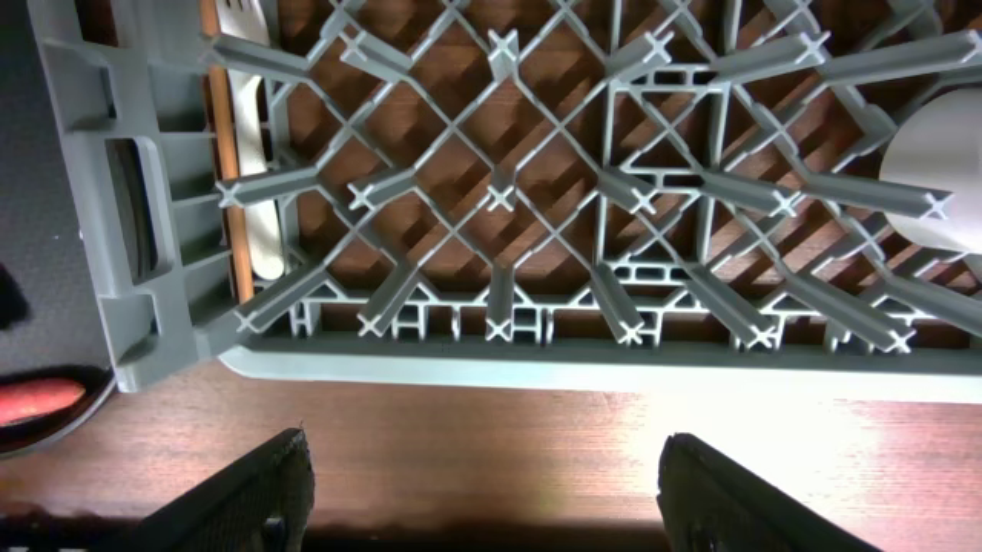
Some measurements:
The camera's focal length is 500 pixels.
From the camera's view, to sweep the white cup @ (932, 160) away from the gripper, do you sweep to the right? Yes.
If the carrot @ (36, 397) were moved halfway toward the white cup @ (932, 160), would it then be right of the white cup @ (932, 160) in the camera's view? No.
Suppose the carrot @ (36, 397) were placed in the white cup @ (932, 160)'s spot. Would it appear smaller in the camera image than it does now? No.
